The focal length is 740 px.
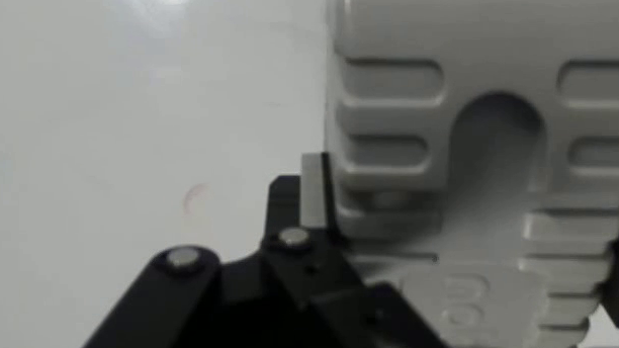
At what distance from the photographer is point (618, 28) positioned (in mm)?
119

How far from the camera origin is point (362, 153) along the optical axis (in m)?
0.129

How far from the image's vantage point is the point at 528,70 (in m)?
0.121

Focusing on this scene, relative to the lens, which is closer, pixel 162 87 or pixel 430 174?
pixel 430 174

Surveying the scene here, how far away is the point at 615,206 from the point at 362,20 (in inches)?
2.33

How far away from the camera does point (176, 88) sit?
0.701ft

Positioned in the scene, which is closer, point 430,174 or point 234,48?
point 430,174

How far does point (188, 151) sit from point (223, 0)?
62mm

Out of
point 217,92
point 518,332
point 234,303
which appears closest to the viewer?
point 234,303

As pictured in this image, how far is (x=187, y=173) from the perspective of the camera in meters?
0.243

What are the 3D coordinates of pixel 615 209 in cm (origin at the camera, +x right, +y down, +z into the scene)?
(5.6, 0.7, 13.5)

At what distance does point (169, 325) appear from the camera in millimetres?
104

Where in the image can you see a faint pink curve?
[190, 197]

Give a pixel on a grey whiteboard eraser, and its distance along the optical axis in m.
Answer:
(489, 11), 0.118 m

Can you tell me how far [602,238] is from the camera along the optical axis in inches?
5.48

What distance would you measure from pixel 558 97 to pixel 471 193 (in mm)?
24

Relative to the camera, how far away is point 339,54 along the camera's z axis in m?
0.122

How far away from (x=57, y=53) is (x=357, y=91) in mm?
121

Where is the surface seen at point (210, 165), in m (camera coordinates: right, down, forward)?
(-0.032, -0.003, 0.238)
